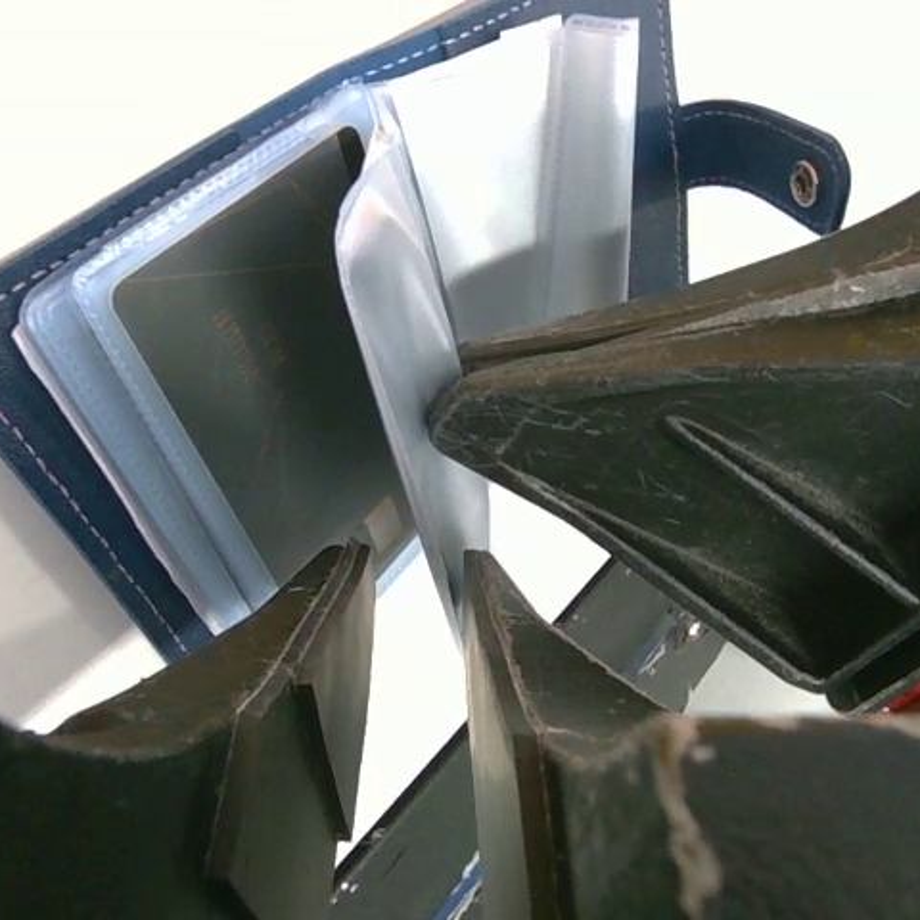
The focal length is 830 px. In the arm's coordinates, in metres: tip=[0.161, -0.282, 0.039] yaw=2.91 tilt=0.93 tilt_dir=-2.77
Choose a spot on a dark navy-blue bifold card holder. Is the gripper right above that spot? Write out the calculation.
Dark navy-blue bifold card holder: at (731, 144)
Where the gripper would land: (307, 510)
Offset right in the image ≈ 0.119 m
Offset up in the image ≈ 0.066 m
Image right, in the arm's axes = (cos(yaw), sin(yaw)) = (cos(2.91), sin(2.91)) = (-0.973, 0.230)
Image up, in the arm's axes = (-sin(yaw), cos(yaw)) = (-0.230, -0.973)
Move = offset right × image right + offset up × image up = 0.119 × (-0.973, 0.230) + 0.066 × (-0.230, -0.973) = (-0.131, -0.037) m
Target = tip + move = (0.161, -0.282) + (-0.131, -0.037) = (0.030, -0.319) m
Distance to move = √((-0.131)² + (-0.037)²) = 0.136 m
Lined up (within 0.02 m)? 0.136 ≥ 0.02, so no
